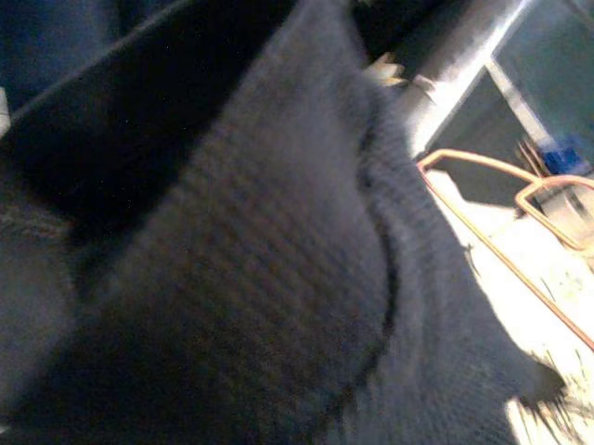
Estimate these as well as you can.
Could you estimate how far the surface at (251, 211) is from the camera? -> ~78 mm
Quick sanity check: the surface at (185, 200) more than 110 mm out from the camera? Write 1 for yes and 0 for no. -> 0
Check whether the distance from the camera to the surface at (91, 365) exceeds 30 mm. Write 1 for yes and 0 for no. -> 1
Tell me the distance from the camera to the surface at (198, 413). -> ~73 mm
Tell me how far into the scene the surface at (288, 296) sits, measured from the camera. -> ~80 mm
